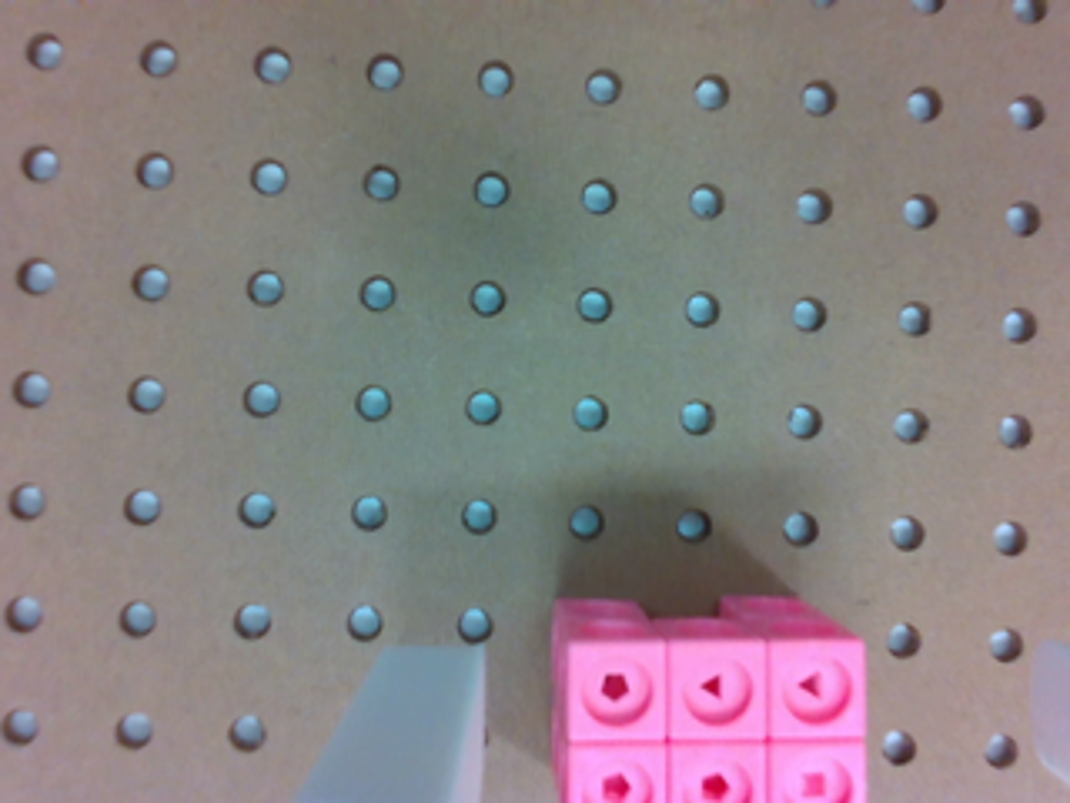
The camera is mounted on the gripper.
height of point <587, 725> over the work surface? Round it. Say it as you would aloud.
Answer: four centimetres
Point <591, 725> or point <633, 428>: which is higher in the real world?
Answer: point <591, 725>
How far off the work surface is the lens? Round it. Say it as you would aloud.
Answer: twenty-four centimetres
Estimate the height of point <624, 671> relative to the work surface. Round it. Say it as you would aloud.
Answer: four centimetres
